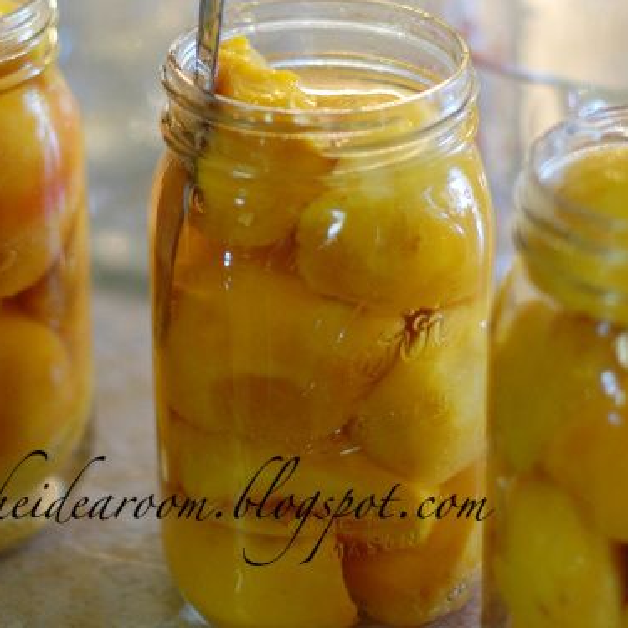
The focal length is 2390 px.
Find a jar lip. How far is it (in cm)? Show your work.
Location: (327, 17)
Edges: (163, 71), (471, 64)
Span in pixels = sqrt((471 - 163)**2 + (71 - 64)**2) = 308 px
True span ~ 7.9 cm
Distance = focal length * true span / span in pixels = 2390 * 7.9 / 308 = 61.3 cm
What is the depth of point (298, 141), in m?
0.590
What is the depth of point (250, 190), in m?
0.596
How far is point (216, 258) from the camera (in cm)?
60.4
